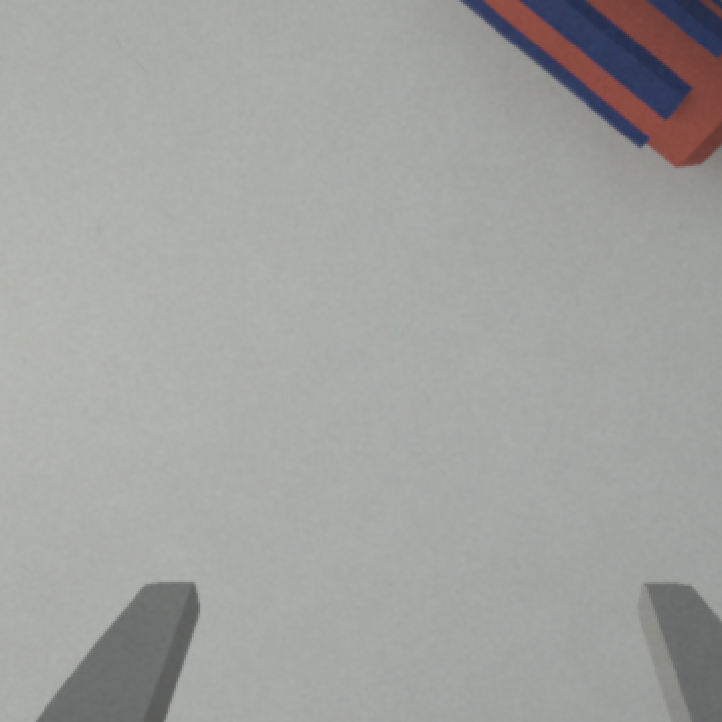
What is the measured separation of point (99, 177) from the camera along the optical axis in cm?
18.7

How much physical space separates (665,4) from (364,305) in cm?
8.6

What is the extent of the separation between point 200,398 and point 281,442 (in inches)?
0.93

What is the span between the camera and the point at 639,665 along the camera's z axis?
0.17 metres

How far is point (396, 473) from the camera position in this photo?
0.18 m

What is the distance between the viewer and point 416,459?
0.18 meters

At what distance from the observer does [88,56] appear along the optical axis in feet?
0.59

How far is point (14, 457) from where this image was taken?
219 millimetres

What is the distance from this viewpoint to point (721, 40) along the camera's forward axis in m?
0.12

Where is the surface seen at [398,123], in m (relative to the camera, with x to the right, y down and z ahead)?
(0.008, -0.051, 0.160)

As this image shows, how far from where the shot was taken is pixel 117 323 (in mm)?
197

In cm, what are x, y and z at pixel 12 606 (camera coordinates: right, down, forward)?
(-10.4, 7.4, 23.4)

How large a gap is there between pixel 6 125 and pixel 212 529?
113mm
